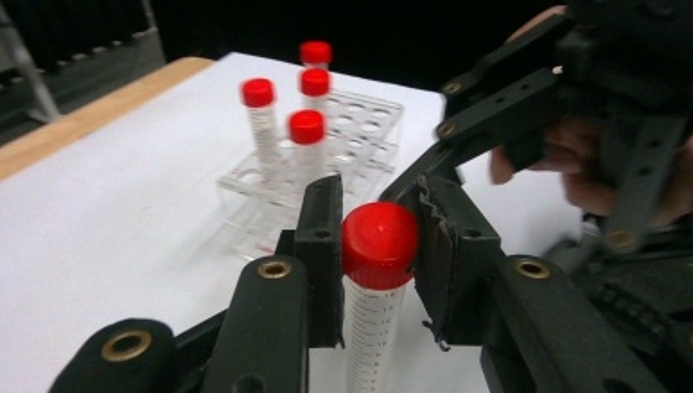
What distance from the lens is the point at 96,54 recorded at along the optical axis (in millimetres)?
2121

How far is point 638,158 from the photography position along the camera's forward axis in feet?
0.402

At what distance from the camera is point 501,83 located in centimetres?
16.8

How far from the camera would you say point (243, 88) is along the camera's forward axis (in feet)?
0.784

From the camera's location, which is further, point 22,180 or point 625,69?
point 22,180

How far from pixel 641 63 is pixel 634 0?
0.071ft

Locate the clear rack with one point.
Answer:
(358, 131)

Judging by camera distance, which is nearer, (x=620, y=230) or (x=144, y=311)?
(x=620, y=230)

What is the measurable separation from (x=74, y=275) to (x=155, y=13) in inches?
51.48

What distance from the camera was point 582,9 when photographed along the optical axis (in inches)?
5.67

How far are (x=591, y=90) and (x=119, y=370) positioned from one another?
0.167 m

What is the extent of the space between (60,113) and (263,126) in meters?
1.749

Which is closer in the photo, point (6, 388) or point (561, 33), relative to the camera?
point (561, 33)

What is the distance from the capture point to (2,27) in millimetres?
1322

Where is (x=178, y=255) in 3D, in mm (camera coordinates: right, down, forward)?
(-130, 46, 300)

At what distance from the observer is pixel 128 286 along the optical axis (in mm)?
277

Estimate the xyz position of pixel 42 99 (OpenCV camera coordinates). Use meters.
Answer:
(-1.179, -0.375, 1.486)

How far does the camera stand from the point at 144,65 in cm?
204.4
